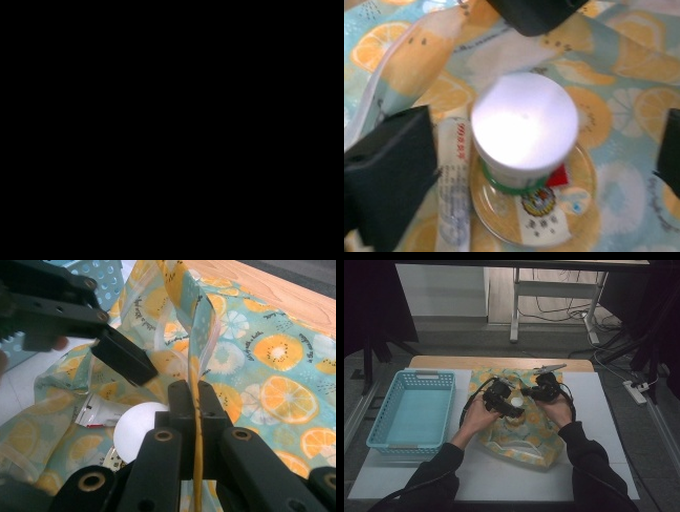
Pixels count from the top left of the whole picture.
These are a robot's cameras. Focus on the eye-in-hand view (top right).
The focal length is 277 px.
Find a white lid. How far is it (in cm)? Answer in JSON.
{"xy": [525, 125], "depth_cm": 10.4}
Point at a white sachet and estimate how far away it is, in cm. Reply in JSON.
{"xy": [452, 186], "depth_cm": 14.7}
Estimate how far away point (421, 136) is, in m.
0.083
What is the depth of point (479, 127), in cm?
10.2
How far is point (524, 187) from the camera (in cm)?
14.0
